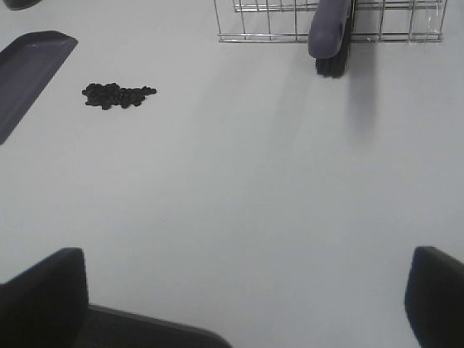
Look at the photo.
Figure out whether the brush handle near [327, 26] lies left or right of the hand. right
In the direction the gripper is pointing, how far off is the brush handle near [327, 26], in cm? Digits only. 27.2
